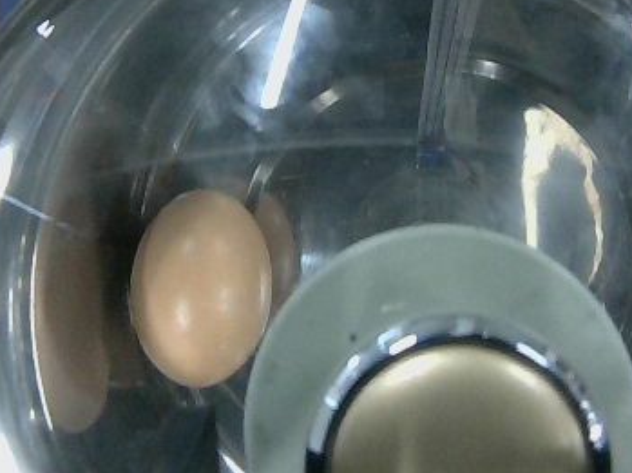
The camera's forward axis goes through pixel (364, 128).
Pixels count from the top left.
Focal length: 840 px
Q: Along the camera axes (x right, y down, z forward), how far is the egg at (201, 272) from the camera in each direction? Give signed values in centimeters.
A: [-4.7, 4.2, 24.5]
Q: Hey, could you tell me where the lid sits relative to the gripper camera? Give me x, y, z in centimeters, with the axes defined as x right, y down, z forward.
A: [5.0, -3.4, 25.8]
